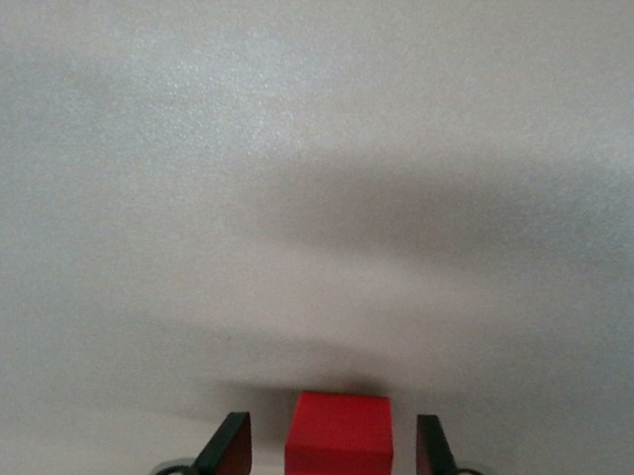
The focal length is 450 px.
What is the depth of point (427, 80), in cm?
13.4
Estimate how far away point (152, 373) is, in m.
0.16
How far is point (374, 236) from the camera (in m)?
0.15
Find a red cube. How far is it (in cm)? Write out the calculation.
Pixel: (338, 447)
Edges: (286, 460), (390, 468)
Apparent size = sqrt((390 - 286)^2 + (468 - 460)^2) = 104 px
True size: about 3.2 cm
Distance = focal length * true size / apparent size = 450 * 3.2 / 104 = 13.8 cm
